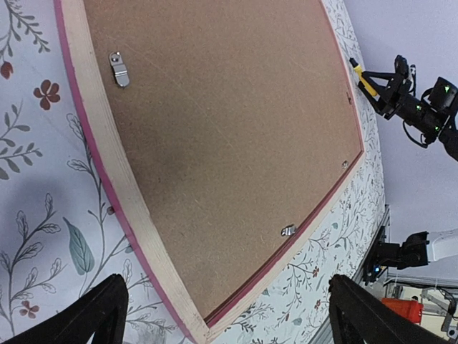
1. What's the approach-axis offset to the small metal clip at (x=118, y=66) from the fingertips? Answer in centimeters. Format: JSON
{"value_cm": 7.6}
2. If the gripper were to line up with the small metal clip at (x=118, y=66), would it shift left or right? Format: JSON
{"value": "left"}
